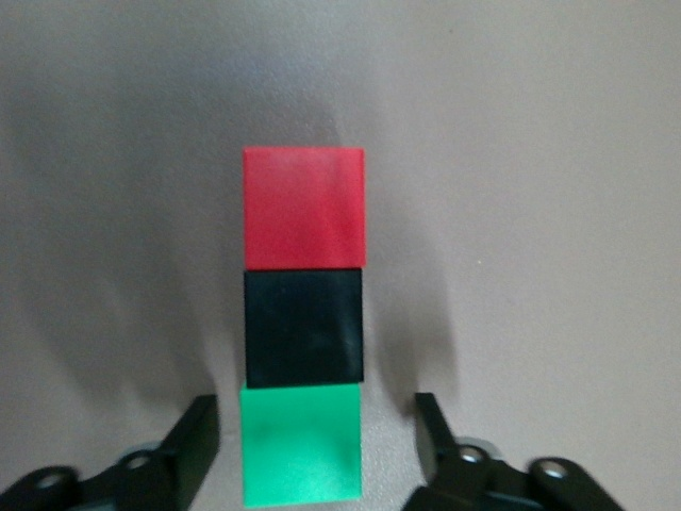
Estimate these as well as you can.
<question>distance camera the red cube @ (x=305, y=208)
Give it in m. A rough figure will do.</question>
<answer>0.12 meters.</answer>
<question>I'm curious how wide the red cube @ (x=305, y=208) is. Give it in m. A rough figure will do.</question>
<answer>0.03 meters.</answer>
